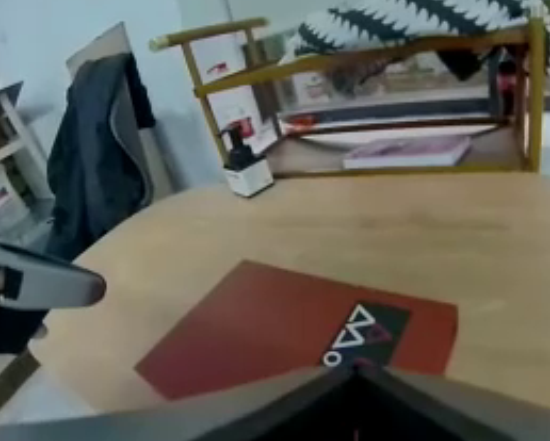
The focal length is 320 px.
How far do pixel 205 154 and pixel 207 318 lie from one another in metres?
1.008

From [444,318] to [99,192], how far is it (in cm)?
80.2

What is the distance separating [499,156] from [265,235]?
1.404ft

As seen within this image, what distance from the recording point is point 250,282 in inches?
13.87

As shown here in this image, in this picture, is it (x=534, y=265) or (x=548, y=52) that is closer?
(x=534, y=265)

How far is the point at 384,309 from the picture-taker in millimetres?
254

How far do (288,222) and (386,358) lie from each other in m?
0.310

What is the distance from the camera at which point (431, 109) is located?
3.085 feet

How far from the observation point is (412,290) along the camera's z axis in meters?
0.301

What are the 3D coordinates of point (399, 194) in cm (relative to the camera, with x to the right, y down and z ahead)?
(18.9, -3.9, 46.4)

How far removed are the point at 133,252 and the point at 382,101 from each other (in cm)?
91.5

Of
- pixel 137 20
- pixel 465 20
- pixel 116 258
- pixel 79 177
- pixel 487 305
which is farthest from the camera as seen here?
pixel 137 20

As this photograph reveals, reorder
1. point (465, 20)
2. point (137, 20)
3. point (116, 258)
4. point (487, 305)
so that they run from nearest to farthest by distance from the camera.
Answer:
1. point (487, 305)
2. point (465, 20)
3. point (116, 258)
4. point (137, 20)

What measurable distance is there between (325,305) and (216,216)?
0.366m

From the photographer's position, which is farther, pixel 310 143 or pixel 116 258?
pixel 310 143

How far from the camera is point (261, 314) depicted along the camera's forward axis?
0.306m

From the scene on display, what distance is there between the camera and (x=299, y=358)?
247 millimetres

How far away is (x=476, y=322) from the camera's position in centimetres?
24.0

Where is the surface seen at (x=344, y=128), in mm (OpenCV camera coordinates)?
(186, -258, 859)

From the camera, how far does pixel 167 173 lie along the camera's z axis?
142.7cm

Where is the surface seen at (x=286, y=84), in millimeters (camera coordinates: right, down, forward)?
(31, -568, 1290)

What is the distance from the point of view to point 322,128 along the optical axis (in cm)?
89.8

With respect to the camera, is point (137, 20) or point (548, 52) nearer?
point (548, 52)
